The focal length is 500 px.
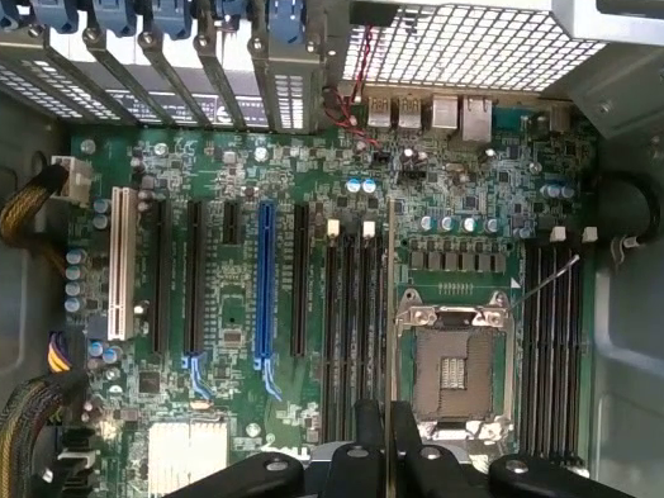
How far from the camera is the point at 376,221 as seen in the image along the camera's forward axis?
0.304 meters

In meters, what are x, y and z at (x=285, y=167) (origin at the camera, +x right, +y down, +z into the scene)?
(-0.028, -0.049, 0.303)

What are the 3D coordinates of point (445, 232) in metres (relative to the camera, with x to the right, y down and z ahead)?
(0.070, -0.010, 0.306)

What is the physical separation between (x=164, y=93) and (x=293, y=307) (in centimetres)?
13.5

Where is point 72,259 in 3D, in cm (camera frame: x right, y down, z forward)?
(-14.6, 0.6, 28.4)

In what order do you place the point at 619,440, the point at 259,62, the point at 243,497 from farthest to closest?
1. the point at 619,440
2. the point at 259,62
3. the point at 243,497

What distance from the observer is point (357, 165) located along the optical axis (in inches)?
12.00

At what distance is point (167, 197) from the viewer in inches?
11.74

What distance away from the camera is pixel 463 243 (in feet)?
1.003

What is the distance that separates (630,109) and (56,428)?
0.347m

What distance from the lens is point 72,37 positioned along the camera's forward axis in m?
0.192

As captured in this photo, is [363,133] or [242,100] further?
[363,133]

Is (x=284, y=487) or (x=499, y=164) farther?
(x=499, y=164)

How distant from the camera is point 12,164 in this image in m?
0.251

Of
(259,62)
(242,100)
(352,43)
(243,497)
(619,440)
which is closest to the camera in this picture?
(243,497)

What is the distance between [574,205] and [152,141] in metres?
0.263

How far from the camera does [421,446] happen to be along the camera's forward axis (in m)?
0.113

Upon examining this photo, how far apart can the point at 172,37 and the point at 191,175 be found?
4.73 inches

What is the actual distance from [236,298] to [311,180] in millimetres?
84

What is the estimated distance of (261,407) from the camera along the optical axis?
29.7cm

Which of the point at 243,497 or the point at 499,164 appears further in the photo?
the point at 499,164

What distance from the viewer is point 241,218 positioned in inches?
11.69

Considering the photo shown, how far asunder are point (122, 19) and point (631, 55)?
0.201 meters
